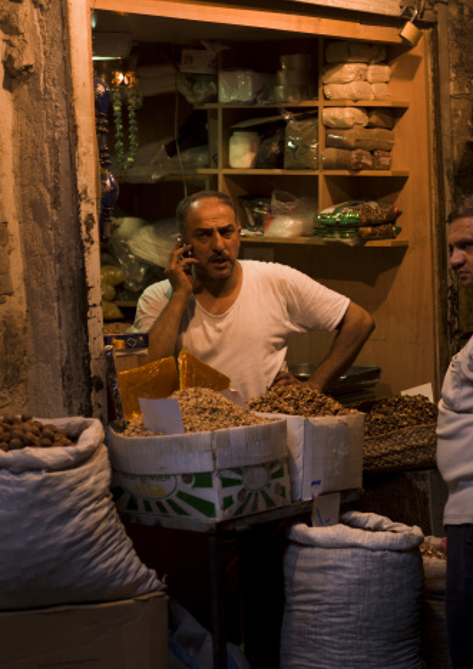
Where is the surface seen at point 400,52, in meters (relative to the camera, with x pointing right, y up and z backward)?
(0.78, 1.33, -4.33)

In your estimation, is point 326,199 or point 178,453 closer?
point 178,453

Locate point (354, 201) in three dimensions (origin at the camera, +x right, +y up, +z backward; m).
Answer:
(0.57, 0.64, -4.46)

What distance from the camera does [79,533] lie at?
2448 millimetres

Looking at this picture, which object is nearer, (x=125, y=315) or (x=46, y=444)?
(x=46, y=444)

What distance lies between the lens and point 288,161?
15.1 feet

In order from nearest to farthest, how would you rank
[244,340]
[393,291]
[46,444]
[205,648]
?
[46,444]
[205,648]
[244,340]
[393,291]

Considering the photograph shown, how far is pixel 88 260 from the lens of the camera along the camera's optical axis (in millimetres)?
3020

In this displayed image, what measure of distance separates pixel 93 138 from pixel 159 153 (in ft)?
6.73

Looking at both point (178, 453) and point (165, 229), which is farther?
point (165, 229)

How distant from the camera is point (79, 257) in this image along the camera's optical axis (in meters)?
3.01

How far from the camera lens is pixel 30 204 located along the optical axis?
116 inches

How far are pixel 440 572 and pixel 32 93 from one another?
2085 mm

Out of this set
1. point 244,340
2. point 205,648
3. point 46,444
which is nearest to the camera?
point 46,444

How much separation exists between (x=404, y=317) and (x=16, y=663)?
2.62m

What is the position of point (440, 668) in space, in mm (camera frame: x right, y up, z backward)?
(681, -1110, -3182)

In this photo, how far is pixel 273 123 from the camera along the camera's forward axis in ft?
15.8

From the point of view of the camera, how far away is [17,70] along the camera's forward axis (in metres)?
2.86

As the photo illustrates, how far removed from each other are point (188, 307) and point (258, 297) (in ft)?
0.91

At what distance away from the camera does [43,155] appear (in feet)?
9.50

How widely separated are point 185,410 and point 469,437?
0.85m

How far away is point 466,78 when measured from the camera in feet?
13.4

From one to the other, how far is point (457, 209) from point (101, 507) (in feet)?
4.61
